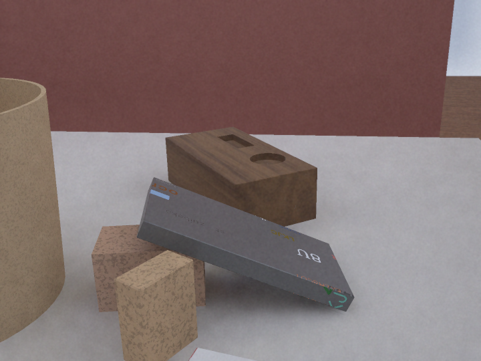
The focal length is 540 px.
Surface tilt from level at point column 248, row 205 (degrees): 90°
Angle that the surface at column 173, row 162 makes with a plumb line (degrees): 0°
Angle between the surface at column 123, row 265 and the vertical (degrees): 0°
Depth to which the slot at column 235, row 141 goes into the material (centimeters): 0.7 centimeters
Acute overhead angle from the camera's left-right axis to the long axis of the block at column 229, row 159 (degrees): 62°
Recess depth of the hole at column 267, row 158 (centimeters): 0.7 centimeters
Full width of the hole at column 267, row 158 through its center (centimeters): 3.4 centimeters
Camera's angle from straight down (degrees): 69°
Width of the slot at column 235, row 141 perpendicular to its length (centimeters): 1.9 centimeters
